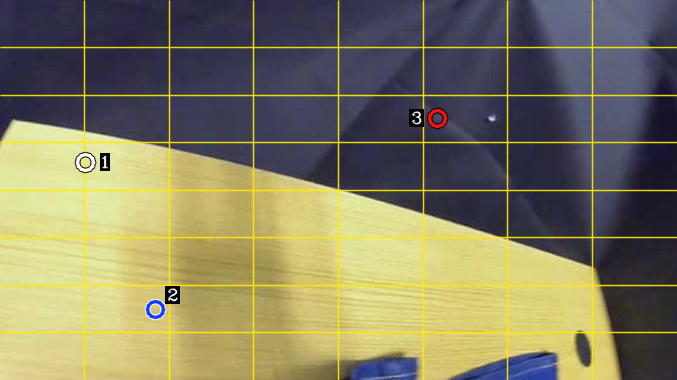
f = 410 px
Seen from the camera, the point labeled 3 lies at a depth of 0.589 metres.
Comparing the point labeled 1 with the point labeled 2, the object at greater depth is the point labeled 1.
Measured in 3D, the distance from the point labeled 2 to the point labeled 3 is 0.505 metres.
